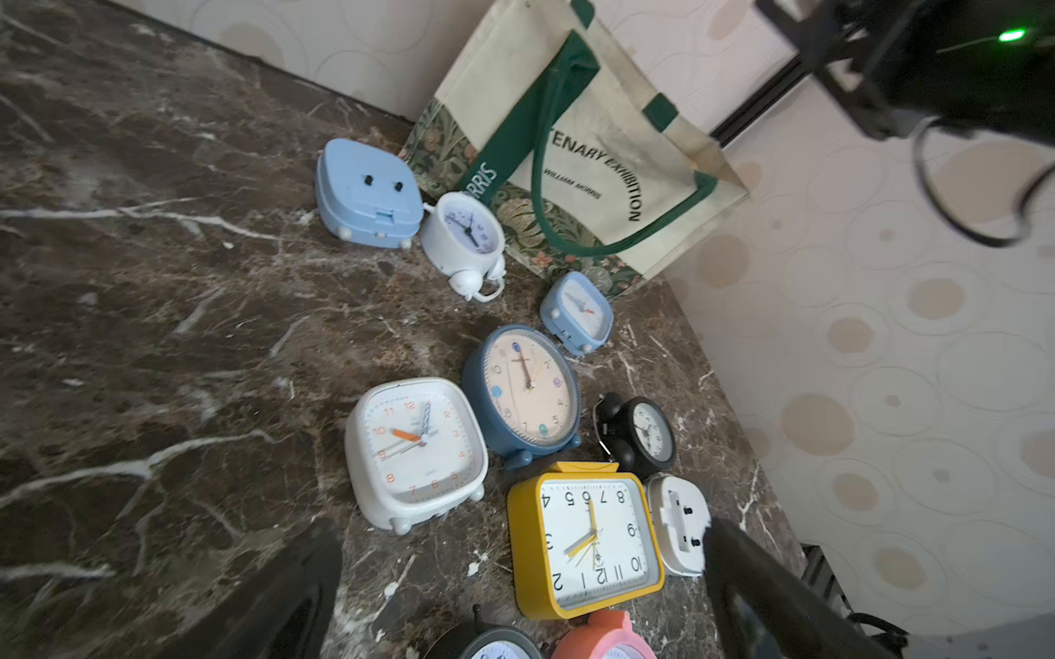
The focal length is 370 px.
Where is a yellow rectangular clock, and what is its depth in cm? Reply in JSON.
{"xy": [588, 564], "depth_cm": 31.4}
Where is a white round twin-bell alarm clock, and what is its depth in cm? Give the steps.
Position in the image: (463, 239)
Edges: (435, 205), (503, 289)
Span in pixels = √((503 − 435)² + (289 − 205)²) = 108 px
Physical span ≈ 12.0 cm
Distance = focal length × physical span / span in pixels = 370 × 12.0 / 108 = 41.1 cm
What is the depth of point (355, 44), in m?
0.433
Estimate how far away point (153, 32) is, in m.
0.323
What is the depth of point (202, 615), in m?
0.191
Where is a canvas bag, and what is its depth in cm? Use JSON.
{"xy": [544, 88], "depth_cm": 32.8}
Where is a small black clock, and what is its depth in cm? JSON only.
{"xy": [632, 424], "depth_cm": 41.1}
